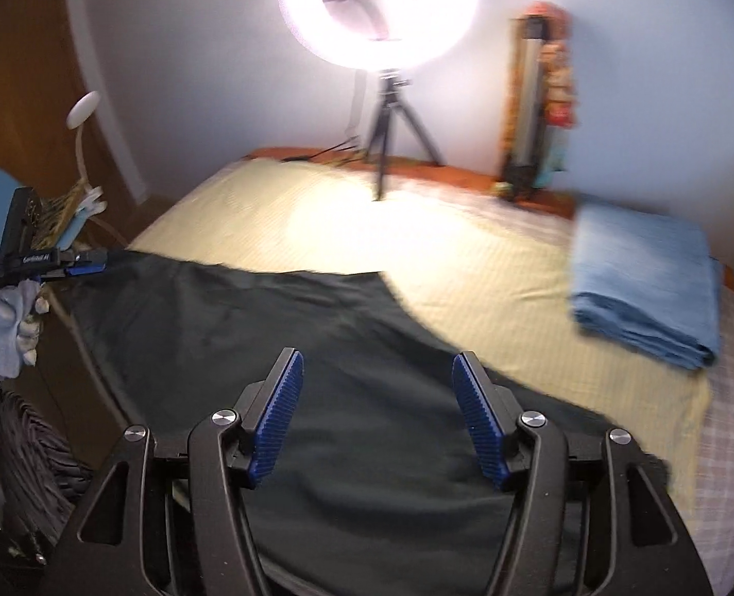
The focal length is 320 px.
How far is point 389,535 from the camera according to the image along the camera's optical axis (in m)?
0.212

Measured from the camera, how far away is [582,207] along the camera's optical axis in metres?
0.421

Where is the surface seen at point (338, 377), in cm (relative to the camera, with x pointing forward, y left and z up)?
(29.1, 2.7, -7.4)

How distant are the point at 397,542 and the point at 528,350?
227mm

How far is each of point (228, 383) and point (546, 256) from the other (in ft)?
1.396

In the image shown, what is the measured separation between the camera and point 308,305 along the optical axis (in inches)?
13.96

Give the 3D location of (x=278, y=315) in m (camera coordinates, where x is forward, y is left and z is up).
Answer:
(0.355, 0.101, -0.020)

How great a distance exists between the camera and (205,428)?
0.070 metres

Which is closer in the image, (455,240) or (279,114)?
(455,240)

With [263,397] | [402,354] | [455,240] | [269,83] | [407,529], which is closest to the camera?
[263,397]

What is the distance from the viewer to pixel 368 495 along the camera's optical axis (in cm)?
23.8

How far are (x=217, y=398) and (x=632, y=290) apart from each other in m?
0.494

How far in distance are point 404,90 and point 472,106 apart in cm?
12.5

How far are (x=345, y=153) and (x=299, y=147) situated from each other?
157 mm

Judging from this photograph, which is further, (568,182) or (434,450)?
(568,182)

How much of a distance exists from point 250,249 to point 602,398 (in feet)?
1.628

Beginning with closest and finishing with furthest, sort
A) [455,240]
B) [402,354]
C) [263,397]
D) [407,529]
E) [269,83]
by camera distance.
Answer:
[263,397] → [407,529] → [402,354] → [455,240] → [269,83]

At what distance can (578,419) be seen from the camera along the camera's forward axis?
0.221 m

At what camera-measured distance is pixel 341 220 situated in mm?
472

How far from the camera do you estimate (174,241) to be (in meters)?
0.509

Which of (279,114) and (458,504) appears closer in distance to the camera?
(458,504)

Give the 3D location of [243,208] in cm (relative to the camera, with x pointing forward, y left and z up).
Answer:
(53.4, 22.5, 16.1)

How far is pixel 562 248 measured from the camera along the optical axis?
386 millimetres
